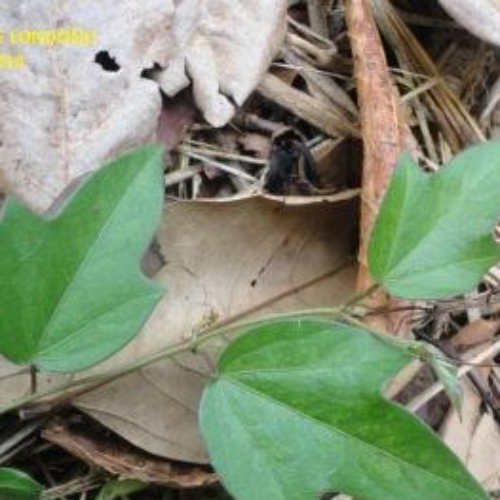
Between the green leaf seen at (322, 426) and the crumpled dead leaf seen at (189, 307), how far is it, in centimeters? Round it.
about 5 centimetres

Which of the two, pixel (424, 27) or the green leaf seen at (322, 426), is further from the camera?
pixel (424, 27)

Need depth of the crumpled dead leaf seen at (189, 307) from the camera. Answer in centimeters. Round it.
about 35 centimetres

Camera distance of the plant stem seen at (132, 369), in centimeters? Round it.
about 33 centimetres

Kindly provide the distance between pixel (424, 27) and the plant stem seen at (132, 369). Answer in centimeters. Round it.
about 13 centimetres

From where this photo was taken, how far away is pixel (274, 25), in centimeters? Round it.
about 37 centimetres

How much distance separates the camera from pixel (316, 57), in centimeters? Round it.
about 38 centimetres

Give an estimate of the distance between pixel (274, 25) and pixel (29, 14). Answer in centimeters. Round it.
about 6 centimetres

